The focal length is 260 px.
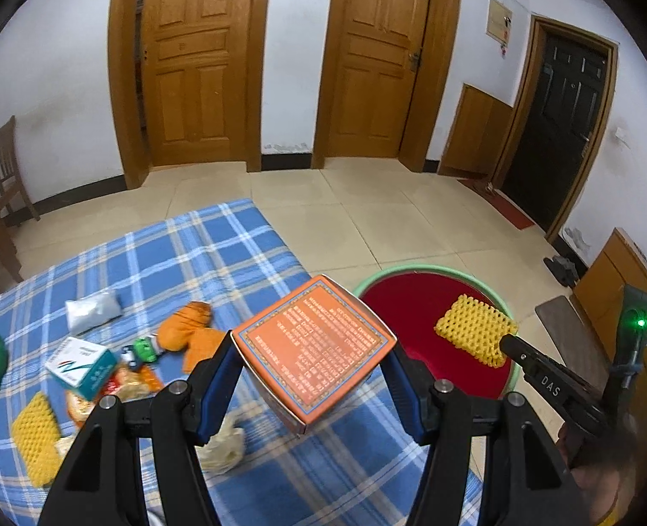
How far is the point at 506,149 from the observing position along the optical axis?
1956 mm

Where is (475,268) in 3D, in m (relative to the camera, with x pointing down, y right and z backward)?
(0.028, 0.808, -1.221)

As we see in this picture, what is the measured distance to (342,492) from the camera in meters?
0.136

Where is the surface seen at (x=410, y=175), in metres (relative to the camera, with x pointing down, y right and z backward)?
(-0.710, 0.712, -1.970)

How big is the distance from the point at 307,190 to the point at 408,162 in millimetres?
1087

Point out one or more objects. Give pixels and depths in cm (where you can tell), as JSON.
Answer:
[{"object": "orange printed box", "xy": [317, 348], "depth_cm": 8.7}, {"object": "teal box", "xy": [81, 363]}, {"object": "net", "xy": [475, 329]}, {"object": "white packet", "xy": [92, 310], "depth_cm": 18.7}]

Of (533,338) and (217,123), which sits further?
(217,123)

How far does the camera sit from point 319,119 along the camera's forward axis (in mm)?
1553

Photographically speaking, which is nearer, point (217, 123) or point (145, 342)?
point (145, 342)

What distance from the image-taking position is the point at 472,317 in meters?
0.226

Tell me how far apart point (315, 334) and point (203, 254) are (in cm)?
25.0

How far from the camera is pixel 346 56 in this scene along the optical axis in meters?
1.427

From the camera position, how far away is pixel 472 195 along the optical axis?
193.7 cm

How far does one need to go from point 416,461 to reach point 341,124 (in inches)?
81.64

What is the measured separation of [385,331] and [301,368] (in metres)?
0.034

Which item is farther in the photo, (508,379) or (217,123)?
(217,123)

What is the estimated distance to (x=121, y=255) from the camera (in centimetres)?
27.6

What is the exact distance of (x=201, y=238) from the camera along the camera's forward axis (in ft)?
1.036
